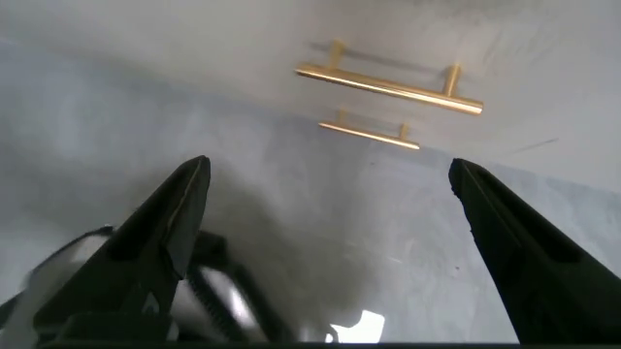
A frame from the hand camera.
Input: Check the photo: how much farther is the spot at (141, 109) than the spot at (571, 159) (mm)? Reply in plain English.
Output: Something like 348 millimetres.
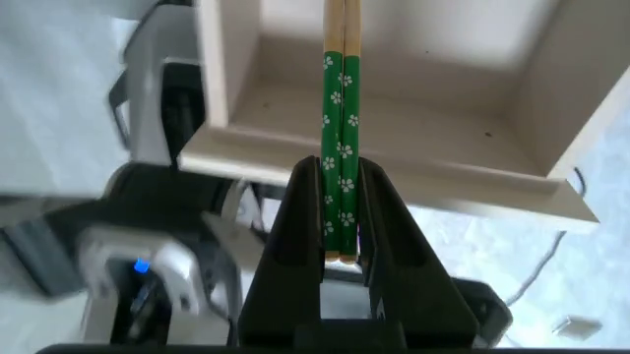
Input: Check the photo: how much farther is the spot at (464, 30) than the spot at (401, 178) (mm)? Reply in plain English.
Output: Something like 56 millimetres.
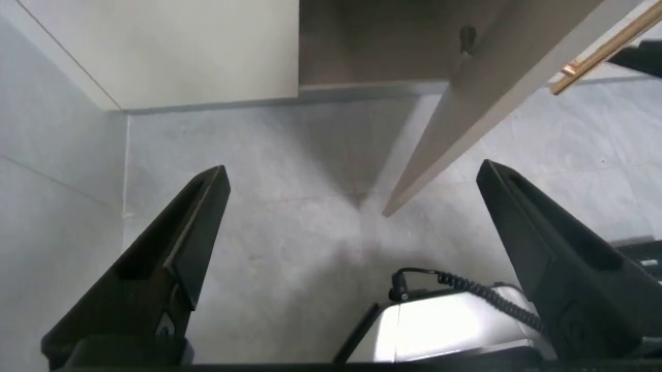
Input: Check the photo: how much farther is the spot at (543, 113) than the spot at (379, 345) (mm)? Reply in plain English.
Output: Something like 417 millimetres.
